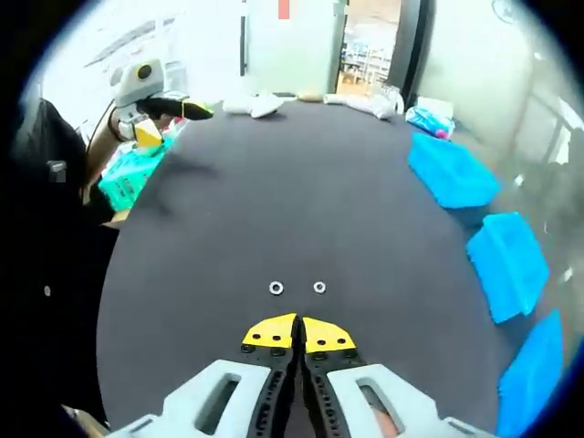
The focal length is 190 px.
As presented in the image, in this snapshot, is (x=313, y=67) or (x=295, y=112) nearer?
(x=295, y=112)

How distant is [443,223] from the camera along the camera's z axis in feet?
0.641

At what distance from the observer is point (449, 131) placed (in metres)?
0.348

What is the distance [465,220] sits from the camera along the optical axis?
0.203 meters

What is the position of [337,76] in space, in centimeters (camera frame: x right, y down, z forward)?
(29.2, -120.4, 120.1)

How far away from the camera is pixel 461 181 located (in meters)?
0.176

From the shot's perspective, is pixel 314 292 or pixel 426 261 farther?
pixel 426 261

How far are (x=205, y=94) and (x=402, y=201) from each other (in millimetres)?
1781

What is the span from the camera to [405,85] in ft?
1.610

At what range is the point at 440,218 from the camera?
199 mm

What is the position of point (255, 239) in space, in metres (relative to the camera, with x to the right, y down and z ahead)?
(-0.040, 0.012, 0.164)

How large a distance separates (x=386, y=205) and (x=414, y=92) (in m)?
0.651

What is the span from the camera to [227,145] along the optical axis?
264mm

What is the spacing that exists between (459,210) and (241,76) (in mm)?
1652

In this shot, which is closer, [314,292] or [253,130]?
[314,292]

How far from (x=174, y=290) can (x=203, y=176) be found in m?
0.146

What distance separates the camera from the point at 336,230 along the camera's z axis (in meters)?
0.176
